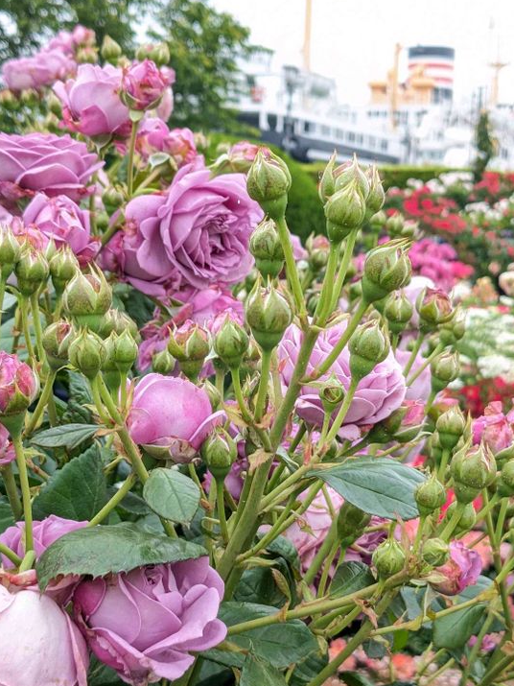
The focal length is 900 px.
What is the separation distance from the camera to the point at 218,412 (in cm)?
60

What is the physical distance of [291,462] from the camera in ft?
1.93

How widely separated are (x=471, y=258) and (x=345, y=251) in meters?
9.74

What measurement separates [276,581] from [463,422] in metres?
0.20

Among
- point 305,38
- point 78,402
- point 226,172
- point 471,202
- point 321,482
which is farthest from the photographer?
point 305,38

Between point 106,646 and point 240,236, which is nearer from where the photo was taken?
point 106,646

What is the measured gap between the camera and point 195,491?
1.78 ft

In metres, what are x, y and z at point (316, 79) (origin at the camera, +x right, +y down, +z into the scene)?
(2.15, -9.44, 32.78)

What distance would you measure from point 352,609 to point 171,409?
256 mm

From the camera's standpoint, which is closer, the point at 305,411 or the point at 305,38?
the point at 305,411

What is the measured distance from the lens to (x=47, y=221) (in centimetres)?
85

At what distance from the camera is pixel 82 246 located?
2.90 feet

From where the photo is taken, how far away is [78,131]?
3.51ft

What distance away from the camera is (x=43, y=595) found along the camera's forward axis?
487mm

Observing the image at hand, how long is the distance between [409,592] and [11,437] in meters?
0.37

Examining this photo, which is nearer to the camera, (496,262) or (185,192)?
(185,192)

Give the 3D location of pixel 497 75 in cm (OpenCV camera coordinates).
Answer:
(1123, -1249, 4287)

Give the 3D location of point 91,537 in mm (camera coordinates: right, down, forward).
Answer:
(-92, 108, 497)

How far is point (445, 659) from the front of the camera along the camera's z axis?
1516 millimetres

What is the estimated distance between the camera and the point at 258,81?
27.8 m

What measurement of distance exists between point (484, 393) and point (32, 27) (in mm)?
13621

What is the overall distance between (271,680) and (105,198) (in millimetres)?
609

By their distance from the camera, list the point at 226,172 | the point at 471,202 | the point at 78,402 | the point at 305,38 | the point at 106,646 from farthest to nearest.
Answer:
the point at 305,38
the point at 471,202
the point at 226,172
the point at 78,402
the point at 106,646
